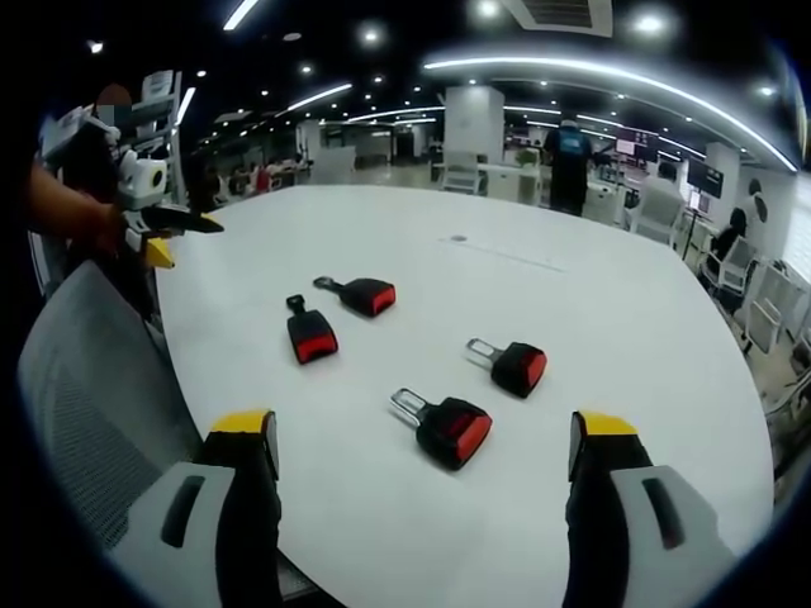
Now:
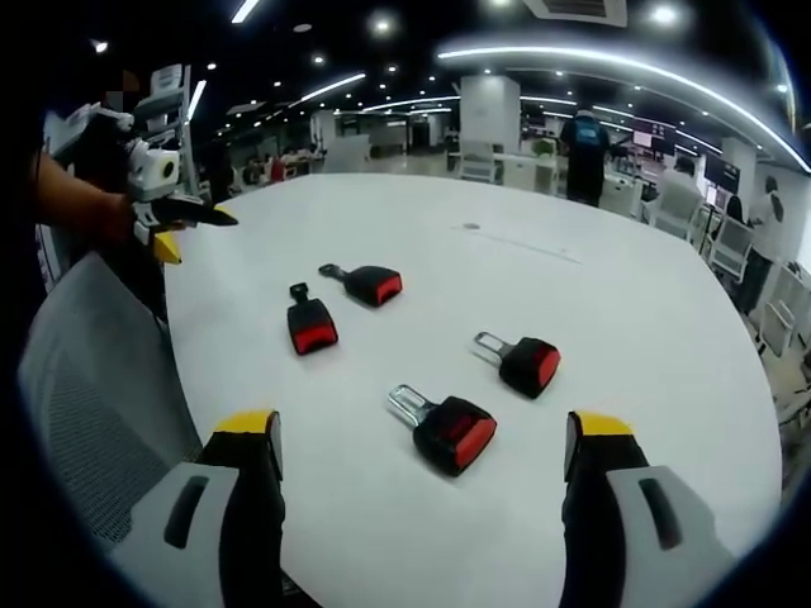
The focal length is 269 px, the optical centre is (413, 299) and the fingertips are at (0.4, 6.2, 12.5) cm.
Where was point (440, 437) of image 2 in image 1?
[442, 434]
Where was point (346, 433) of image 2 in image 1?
[351, 435]
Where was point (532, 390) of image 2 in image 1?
[522, 391]
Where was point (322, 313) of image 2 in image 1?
[322, 324]
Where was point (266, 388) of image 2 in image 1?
[268, 395]
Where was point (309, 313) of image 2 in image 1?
[309, 324]
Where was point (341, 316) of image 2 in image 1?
[339, 326]
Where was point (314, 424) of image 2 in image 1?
[317, 428]
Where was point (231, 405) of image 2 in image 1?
[230, 409]
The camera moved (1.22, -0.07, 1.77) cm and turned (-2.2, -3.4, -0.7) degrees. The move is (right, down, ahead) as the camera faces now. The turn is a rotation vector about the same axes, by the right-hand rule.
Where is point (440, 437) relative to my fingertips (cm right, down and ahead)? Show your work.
Same point in image 1: (442, 434)
Lens distortion: small
With the camera's turn undone = (442, 434) rotated by (2.2, 3.4, 0.7) degrees = (456, 423)
Disparity in x = 456 − 440 = 16 px
Pixels from centre = 456 − 413 = 43 px
Depth = (focal length × move right − pixels from centre × move ahead) / disparity = (269 × 1.22 − 43 × 1.77) / 16 = (328.18 − 76.11) / 16 = 252.07 / 16 = 15.8 cm
Right of the camera ≈ 1.8 cm
Down from the camera ≈ 9.0 cm
Offset = (right, down, depth) − fingertips = (1.8, 9.0, 15.8) − (0.4, 6.2, 12.5) = (1.4, 2.8, 3.3) cm
Would the fingertips close on that exact spot? no
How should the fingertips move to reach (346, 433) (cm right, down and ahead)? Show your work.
Same point in image 1: (351, 435)
Lens distortion: large, but it mostly cancels out here
With the camera's turn undone = (351, 435) rotated by (2.2, 3.4, 0.7) degrees = (367, 420)
Disparity in x = 367 − 346 = 21 px
Pixels from centre = 367 − 413 = -46 px
Depth = (focal length × move right − pixels from centre × move ahead) / disparity = (269 × 1.22 − (-46) × 1.77) / 21 = (328.18 − (-81.42)) / 21 = 409.6 / 21 = 19.5 cm
Right of the camera ≈ -5.4 cm
Down from the camera ≈ 11.0 cm
Offset = (right, down, depth) − fingertips = (-5.4, 11.0, 19.5) − (0.4, 6.2, 12.5) = (-5.8, 4.8, 7.0) cm
Would the fingertips close on that exact spot? no
